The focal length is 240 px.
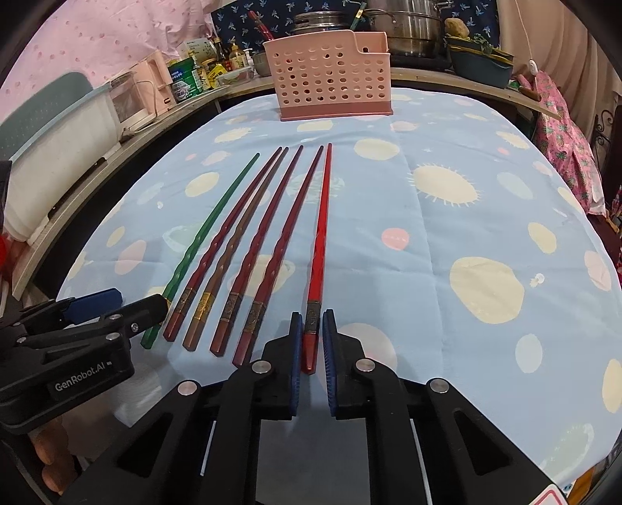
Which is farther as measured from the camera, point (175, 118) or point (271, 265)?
point (175, 118)

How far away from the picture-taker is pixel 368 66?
0.840ft

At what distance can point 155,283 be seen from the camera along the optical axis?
16.5cm

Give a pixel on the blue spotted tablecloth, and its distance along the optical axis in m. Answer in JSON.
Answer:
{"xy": [447, 232], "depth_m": 0.152}

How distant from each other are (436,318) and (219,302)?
0.427ft

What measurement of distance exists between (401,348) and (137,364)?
16.8 centimetres

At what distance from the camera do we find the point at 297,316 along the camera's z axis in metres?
0.116

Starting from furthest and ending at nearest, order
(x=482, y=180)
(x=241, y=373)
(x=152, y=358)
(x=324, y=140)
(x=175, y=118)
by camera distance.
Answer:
1. (x=175, y=118)
2. (x=324, y=140)
3. (x=482, y=180)
4. (x=152, y=358)
5. (x=241, y=373)

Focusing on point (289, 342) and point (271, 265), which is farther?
point (271, 265)

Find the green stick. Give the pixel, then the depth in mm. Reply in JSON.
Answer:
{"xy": [202, 237], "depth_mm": 188}

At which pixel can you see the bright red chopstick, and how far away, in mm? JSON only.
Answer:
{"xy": [320, 248], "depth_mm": 160}

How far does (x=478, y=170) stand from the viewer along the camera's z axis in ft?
0.642

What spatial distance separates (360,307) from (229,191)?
0.568 feet

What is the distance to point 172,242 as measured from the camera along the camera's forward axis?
19.3 cm

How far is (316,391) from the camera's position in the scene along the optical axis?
0.342 ft

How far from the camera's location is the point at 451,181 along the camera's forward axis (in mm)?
187

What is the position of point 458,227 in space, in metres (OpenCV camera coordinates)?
(0.108, -0.024, 0.153)

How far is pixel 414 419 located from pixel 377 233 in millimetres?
123

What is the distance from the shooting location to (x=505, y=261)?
0.127 metres

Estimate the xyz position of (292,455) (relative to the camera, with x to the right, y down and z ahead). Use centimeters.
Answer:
(-0.9, 9.0, 8.4)
